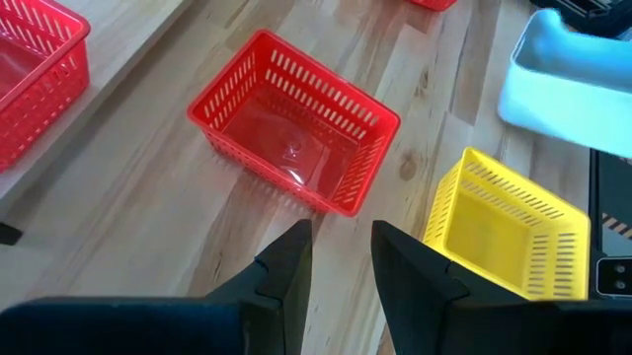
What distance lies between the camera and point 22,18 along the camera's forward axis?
8.49 inches

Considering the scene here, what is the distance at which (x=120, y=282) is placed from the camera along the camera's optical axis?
242 millimetres

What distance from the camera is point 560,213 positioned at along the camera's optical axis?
333mm

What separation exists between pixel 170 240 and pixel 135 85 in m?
0.15

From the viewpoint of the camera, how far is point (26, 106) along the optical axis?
18.4 cm

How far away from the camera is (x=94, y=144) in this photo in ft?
0.87

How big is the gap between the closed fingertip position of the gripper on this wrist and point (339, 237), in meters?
0.20

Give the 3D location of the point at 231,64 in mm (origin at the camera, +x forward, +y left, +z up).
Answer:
(265, 72, 96)

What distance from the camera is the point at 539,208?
33.7 cm

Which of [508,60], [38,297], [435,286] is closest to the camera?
[435,286]

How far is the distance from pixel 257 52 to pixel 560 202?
1.099 feet

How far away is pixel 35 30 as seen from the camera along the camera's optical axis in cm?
22.0

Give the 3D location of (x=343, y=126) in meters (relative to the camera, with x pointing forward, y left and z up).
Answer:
(0.333, -0.026, 0.056)

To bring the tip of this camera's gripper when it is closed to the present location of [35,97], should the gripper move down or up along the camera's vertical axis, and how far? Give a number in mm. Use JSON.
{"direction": "up", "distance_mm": 68}

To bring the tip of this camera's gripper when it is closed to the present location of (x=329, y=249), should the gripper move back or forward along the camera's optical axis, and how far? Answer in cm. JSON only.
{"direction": "forward", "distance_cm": 18.7}

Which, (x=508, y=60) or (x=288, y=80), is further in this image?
(x=508, y=60)

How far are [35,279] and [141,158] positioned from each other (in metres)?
0.11

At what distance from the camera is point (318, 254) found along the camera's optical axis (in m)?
0.29

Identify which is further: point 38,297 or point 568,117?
point 568,117

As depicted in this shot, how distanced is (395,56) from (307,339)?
0.34 meters

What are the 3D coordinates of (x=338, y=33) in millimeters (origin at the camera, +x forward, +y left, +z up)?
(385, -24, 179)

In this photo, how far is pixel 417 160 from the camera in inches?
14.25

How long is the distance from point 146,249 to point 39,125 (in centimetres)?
11.2

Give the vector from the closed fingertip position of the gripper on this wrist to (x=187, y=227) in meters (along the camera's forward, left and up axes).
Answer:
(0.158, 0.120, -0.020)

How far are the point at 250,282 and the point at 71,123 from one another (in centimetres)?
24.0

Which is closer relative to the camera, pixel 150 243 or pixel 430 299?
pixel 430 299

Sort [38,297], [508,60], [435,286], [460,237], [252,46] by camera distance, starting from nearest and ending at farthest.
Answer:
[435,286]
[38,297]
[252,46]
[460,237]
[508,60]
